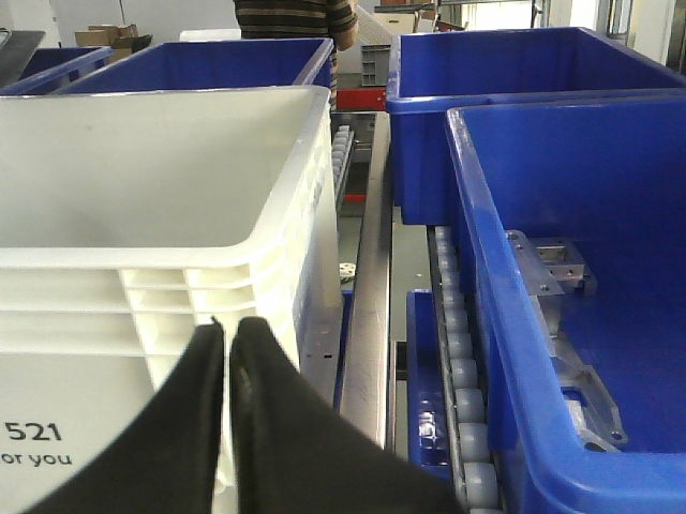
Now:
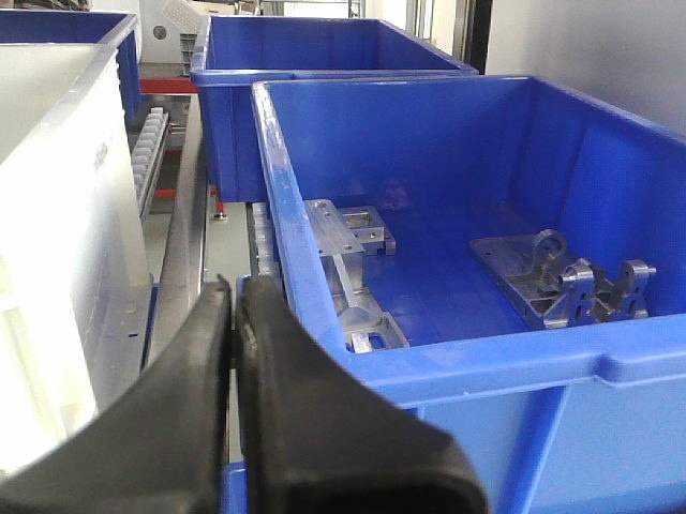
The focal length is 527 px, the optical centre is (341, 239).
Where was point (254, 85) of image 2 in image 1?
[449, 112]
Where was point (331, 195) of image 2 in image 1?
[522, 224]
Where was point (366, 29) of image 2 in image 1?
[561, 38]
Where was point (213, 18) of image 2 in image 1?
[403, 38]
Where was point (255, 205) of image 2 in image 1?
[438, 228]
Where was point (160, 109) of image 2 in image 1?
[347, 127]
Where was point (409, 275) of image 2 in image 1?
[613, 321]
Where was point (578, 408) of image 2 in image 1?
out of view
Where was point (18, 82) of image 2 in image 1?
[244, 121]
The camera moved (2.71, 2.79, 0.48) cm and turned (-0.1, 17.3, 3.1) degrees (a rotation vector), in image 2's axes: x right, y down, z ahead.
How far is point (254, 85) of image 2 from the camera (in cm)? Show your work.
In image 1: (449, 112)
Lens distortion: small
Corrected for the turn = (449, 112) rotated by (0.1, -17.3, -3.1) degrees = (281, 111)
Disparity in x = 281 - 254 = 27 px
Pixels from centre = 281 - 341 = -60 px
Depth = (focal length × move right - pixels from centre × move ahead) / disparity = (527 × 2.71 - (-60) × 0.48) / 27 = (1428.17 - (-28.8)) / 27 = 1456.97 / 27 = 54.0 cm
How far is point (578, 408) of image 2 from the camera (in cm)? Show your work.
In image 1: out of view, so can't triangulate
Depth ≈ 22.7 cm
